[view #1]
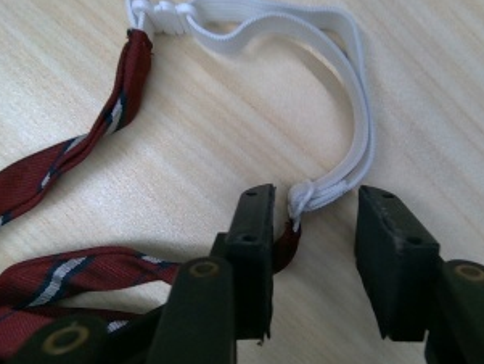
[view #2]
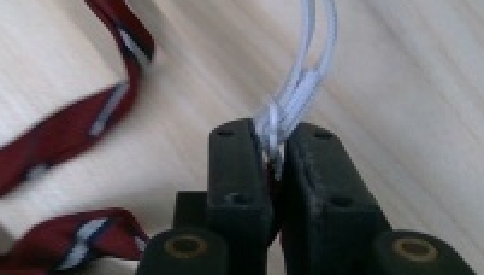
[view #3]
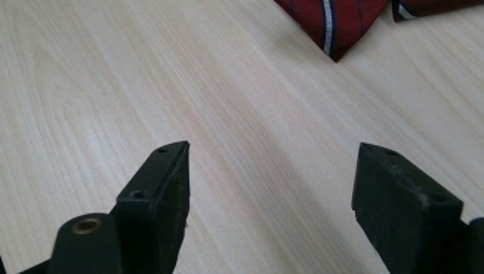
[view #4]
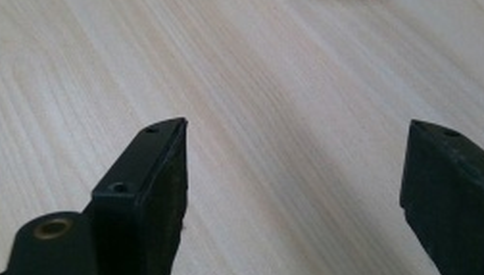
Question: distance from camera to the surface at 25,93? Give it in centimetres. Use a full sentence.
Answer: The surface at 25,93 lies at roughly 19.6 centimeters from the camera.

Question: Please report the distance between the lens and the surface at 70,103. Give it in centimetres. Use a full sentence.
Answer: Measured from the camera, the surface at 70,103 is 19.1 centimeters away.

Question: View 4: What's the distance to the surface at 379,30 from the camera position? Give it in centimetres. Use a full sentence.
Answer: The camera sees the surface at 379,30 at a depth of 17.4 centimeters.

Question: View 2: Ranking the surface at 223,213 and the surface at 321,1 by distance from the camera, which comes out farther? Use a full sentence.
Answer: Comparing the surface at 321,1 and the surface at 223,213, the more distant object is the surface at 321,1.

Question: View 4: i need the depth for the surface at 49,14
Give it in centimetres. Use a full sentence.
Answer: The camera's distance to the surface at 49,14 comes out to 20.5 centimeters.

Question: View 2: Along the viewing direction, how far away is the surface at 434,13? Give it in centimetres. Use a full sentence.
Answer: The surface at 434,13 is at a depth of 15.6 centimeters.

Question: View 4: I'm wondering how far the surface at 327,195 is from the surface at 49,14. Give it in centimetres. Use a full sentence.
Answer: A straight line from the surface at 49,14 to the surface at 327,195 would be 15.8 centimeters long.

